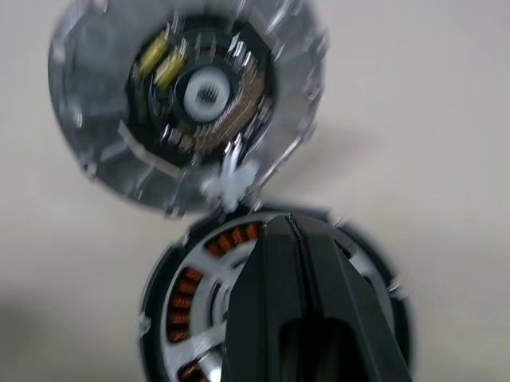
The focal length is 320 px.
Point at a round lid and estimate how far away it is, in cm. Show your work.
Pixel: (185, 99)
Edges: (53, 107), (316, 107)
Span in the image = 316 - 53 = 263 px
True span ≈ 9.7 cm
Depth = focal length · true span / span in the image = 320 · 9.7 / 263 = 11.8 cm
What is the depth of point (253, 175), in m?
0.13
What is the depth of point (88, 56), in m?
0.09
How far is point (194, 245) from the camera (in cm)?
12.1
